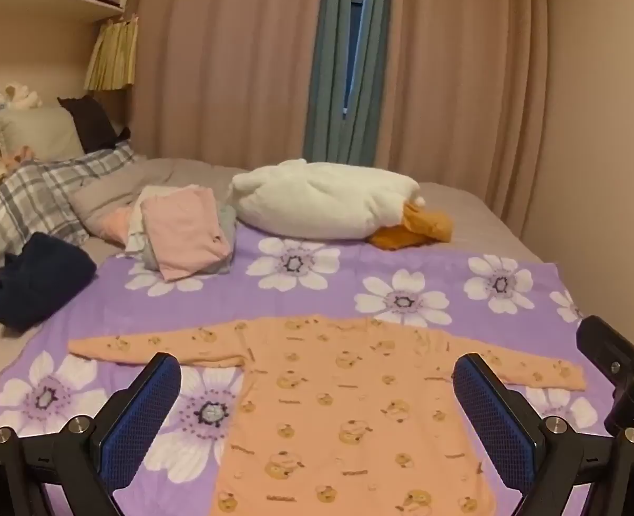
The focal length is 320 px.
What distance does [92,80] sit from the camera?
123.3 cm

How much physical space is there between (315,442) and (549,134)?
175.9cm

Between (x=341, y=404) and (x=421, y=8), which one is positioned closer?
(x=341, y=404)

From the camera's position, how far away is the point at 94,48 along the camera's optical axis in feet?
3.798

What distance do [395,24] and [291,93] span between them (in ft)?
2.006

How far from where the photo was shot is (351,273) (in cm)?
83.3

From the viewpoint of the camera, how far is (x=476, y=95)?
1310 mm

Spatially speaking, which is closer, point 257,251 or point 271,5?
point 257,251

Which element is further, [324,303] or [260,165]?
[260,165]

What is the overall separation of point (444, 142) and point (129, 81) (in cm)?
159.8

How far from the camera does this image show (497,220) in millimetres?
1208

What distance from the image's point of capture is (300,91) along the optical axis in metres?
1.398

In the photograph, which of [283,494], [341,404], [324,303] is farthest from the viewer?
[324,303]

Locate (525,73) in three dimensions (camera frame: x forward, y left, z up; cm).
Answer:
(119.8, -106.2, 94.4)

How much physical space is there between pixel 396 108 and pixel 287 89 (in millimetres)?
525

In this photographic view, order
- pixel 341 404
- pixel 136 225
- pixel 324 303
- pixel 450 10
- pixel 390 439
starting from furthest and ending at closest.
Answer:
pixel 450 10 > pixel 136 225 > pixel 324 303 > pixel 341 404 > pixel 390 439

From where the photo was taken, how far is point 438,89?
1.327 metres

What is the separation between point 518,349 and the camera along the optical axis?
583 millimetres

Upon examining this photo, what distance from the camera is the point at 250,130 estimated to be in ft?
4.949

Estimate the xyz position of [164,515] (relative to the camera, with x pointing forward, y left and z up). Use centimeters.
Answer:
(25.5, 17.8, -29.8)

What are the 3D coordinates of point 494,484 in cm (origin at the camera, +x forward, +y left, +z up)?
(31.4, -24.5, -31.1)

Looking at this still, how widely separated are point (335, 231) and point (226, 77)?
44.10 inches

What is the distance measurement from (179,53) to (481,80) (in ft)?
5.034
